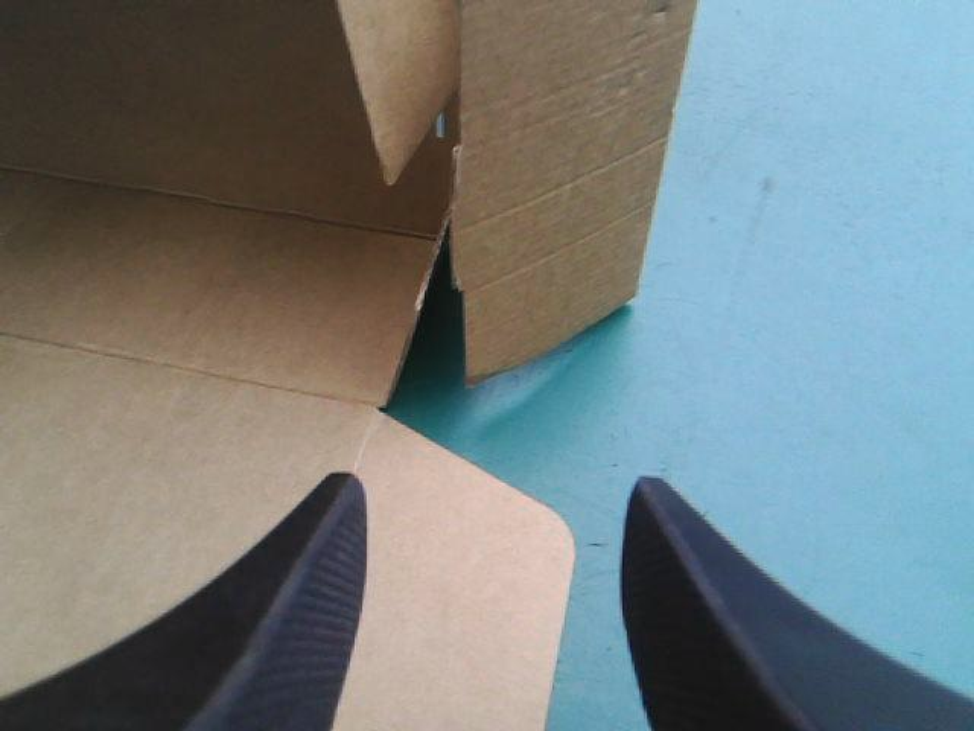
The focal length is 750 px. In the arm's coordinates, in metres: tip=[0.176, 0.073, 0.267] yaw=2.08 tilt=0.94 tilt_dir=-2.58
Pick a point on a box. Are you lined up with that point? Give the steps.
Box: at (235, 178)
Where the gripper would land if it went straight down: (516, 691)
Error right in the image ≈ -0.139 m
Error up in the image ≈ 0.229 m
Image right, in the arm's axes = (cos(yaw), sin(yaw)) = (cos(2.08), sin(2.08)) = (-0.487, 0.873)
Image up, in the arm's axes = (-sin(yaw), cos(yaw)) = (-0.873, -0.487)
Move = error right * image right + error up * image up = -0.139 * (-0.487, 0.873) + 0.229 * (-0.873, -0.487) = (-0.132, -0.233) m
Target = tip + move = (0.176, 0.073) + (-0.132, -0.233) = (0.044, -0.160) m
Distance to move = sqrt((-0.132)^2 + (-0.233)^2) = 0.268 m
Lined up (within 0.02 m)? 0.268 >= 0.02, so no
